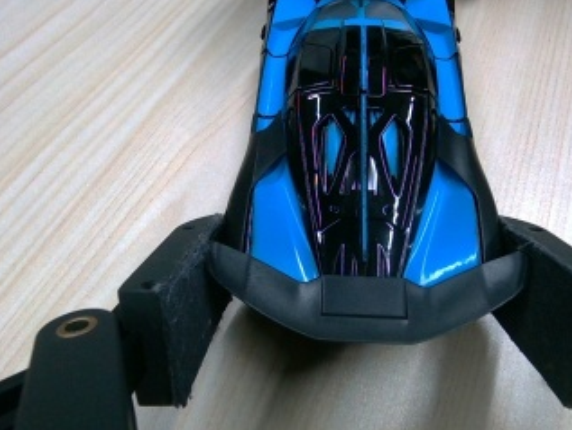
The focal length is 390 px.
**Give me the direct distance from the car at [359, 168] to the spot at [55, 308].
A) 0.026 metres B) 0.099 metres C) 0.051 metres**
B)

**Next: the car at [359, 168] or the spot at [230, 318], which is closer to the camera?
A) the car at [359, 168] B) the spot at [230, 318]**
A)

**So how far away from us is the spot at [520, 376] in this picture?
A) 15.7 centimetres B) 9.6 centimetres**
B)

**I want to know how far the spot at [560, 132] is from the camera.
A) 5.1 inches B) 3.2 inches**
A)

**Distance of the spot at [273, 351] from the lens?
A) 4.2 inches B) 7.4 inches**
A)

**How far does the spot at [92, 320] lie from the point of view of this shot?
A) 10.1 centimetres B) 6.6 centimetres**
B)

